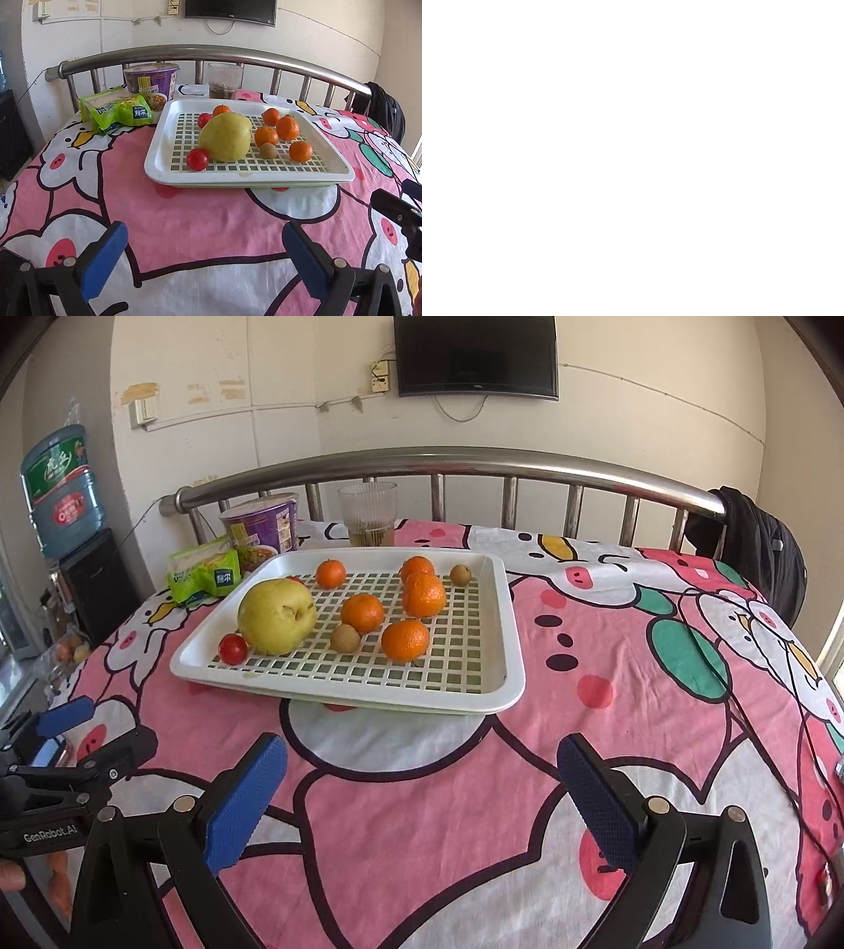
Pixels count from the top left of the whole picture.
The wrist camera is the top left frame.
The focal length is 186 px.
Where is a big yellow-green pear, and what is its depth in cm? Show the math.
Position in the image: (225, 138)
Endpoints: (199, 134), (251, 140)
Span in pixels = sqrt((251 - 199)^2 + (140 - 134)^2) = 52 px
Actual span: about 6.8 cm
Depth = focal length * actual span / span in pixels = 186 * 6.8 / 52 = 24.3 cm
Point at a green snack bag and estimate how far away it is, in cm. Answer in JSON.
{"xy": [116, 110], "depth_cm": 30.6}
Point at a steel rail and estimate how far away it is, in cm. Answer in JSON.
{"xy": [207, 53], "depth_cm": 53.2}
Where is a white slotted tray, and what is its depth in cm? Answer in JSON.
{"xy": [159, 148], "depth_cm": 24.2}
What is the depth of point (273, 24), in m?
1.11
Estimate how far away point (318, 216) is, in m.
0.21
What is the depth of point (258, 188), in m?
0.24
